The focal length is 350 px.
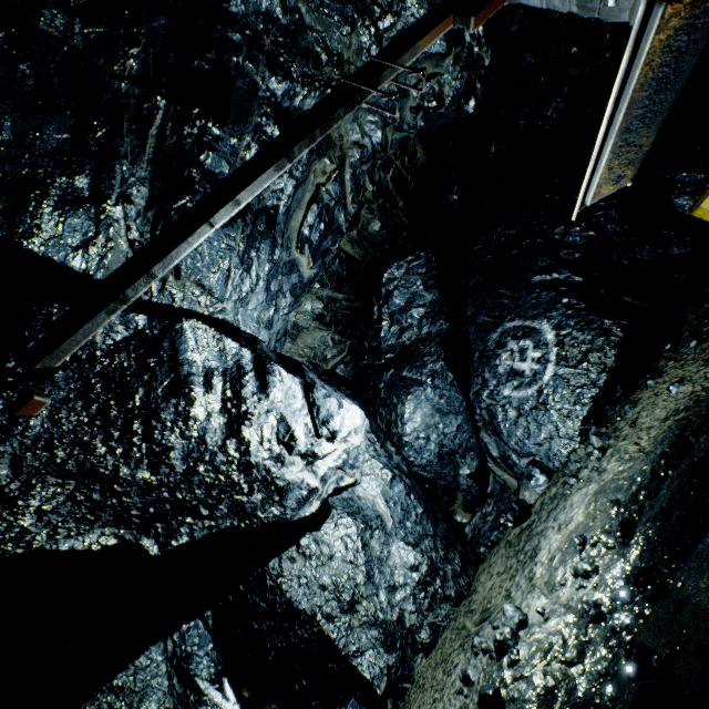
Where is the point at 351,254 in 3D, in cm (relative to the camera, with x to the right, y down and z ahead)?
(-7, -245, 868)

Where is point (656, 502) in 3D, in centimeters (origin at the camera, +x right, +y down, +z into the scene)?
(326, 160, 383)

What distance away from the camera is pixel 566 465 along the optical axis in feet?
22.2

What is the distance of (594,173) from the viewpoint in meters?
2.35

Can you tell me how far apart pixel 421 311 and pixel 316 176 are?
452 centimetres

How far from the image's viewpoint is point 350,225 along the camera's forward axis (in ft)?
25.4

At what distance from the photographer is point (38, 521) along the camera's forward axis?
219 centimetres

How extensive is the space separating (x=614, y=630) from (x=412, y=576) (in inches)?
151

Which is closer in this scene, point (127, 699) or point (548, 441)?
point (127, 699)

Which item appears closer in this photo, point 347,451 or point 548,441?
point 347,451

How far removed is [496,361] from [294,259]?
215 inches

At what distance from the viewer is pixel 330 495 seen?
18.0 ft

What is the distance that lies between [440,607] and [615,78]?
10846 millimetres

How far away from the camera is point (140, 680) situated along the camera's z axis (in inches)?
180

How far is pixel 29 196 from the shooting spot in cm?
276

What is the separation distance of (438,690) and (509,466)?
4.66 m

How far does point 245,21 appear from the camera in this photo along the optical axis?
3717 mm

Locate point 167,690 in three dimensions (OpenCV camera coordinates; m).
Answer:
(-2.46, 4.43, 4.67)

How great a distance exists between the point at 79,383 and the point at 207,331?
118cm

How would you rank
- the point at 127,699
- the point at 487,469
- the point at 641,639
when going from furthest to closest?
1. the point at 487,469
2. the point at 127,699
3. the point at 641,639

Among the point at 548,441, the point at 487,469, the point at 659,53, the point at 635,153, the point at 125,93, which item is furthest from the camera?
the point at 487,469

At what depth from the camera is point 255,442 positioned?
3.75 m

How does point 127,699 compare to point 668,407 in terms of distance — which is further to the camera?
point 668,407
